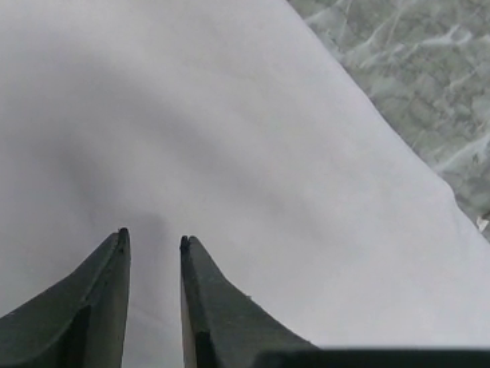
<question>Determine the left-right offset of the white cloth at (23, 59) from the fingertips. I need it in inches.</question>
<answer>Left by 1.5 in.</answer>
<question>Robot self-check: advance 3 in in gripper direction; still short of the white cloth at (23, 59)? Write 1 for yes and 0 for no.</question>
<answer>0</answer>
